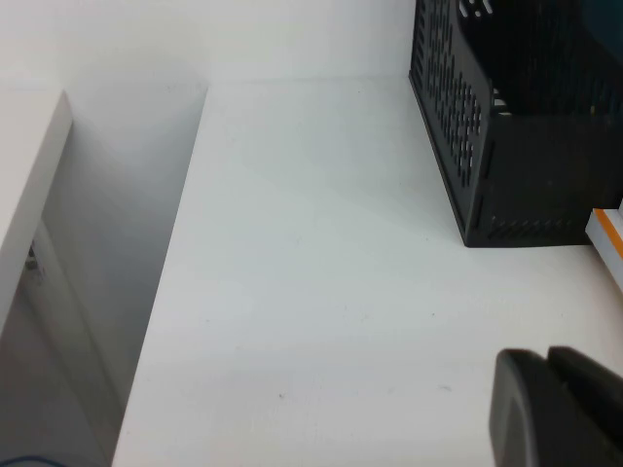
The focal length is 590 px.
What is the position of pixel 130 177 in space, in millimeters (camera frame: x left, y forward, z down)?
(199, 665, -72)

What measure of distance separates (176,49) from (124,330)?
0.432m

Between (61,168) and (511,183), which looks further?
(61,168)

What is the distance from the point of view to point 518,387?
3.70 inches

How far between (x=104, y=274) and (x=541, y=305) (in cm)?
57.3

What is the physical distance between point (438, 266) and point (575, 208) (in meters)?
0.093

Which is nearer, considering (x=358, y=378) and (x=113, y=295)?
(x=358, y=378)

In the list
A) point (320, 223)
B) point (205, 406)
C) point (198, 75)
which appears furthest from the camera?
point (198, 75)

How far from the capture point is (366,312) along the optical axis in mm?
356

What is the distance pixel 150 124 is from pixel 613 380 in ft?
1.924

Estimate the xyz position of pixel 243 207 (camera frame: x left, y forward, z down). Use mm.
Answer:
(48, 437, -25)

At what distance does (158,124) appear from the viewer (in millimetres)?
621

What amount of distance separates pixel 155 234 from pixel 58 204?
0.113 meters

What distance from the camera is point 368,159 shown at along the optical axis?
48.4cm

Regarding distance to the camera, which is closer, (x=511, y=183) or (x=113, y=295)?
(x=511, y=183)

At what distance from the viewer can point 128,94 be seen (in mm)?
598

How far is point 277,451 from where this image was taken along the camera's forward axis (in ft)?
0.943

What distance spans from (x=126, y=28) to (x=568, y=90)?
391mm

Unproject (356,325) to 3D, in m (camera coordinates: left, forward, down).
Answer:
(-0.029, 0.348, 0.050)

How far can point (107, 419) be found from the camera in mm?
832

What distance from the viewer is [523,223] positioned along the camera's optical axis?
0.385 meters

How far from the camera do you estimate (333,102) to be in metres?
0.558

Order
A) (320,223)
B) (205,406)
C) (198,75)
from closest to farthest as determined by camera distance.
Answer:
(205,406) < (320,223) < (198,75)
